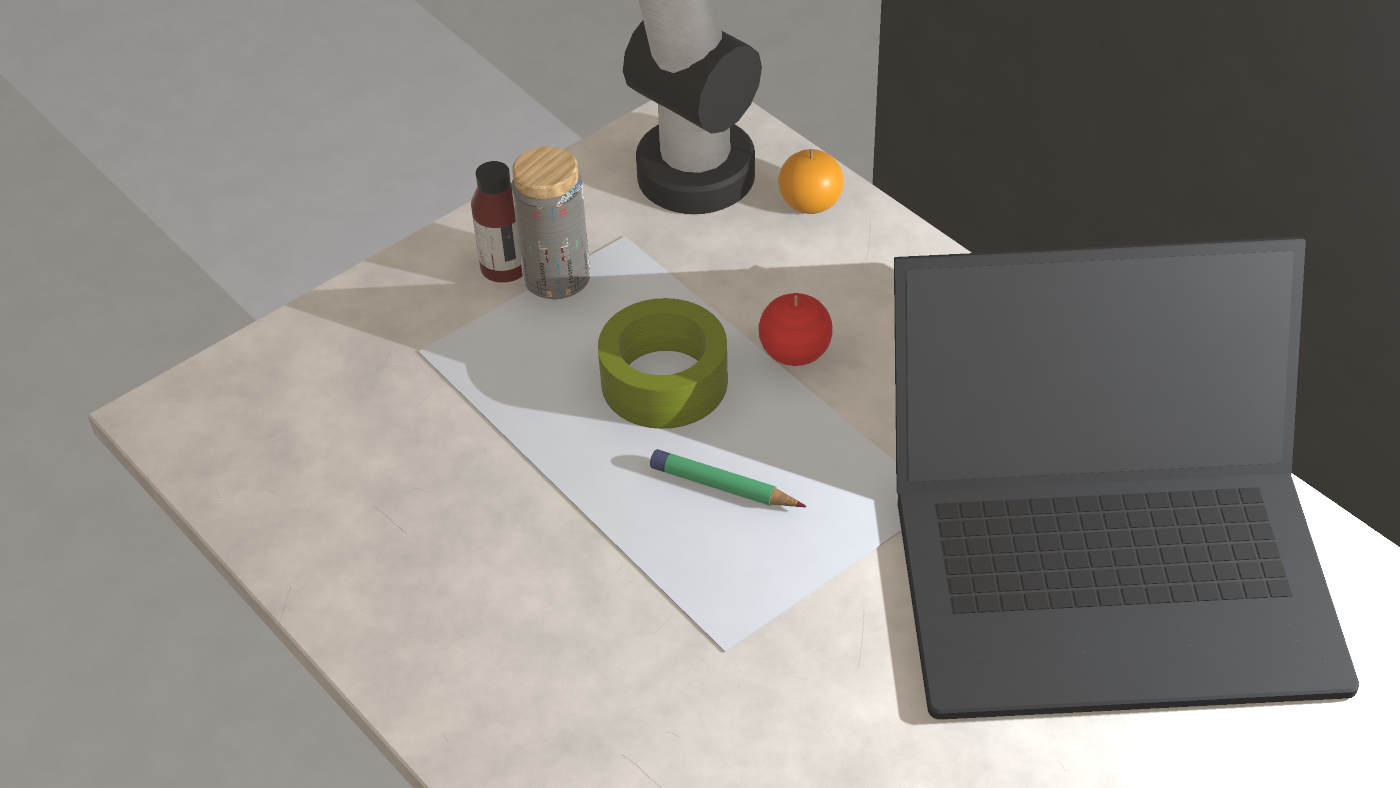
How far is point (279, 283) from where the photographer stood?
9.115 feet

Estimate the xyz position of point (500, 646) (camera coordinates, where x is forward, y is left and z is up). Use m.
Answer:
(1.551, 0.155, -0.197)

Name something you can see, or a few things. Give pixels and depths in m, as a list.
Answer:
- jar (550, 222): 1.738 m

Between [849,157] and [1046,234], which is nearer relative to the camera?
[1046,234]

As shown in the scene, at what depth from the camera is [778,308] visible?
171.7 centimetres

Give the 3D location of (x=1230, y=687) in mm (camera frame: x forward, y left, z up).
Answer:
(1491, -397, -220)

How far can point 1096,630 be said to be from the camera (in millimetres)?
1530

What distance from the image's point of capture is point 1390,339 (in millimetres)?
1863

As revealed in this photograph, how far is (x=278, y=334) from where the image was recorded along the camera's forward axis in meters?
1.79

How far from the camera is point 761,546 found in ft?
5.28

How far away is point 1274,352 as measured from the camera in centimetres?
159.7

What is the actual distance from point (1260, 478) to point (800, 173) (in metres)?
0.51

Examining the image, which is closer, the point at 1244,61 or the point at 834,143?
the point at 1244,61

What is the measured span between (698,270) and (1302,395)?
0.64m

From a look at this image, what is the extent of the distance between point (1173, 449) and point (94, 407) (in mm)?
1551

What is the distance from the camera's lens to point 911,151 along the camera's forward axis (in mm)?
2301

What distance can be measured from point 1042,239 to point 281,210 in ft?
3.95

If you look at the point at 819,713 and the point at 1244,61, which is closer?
the point at 819,713
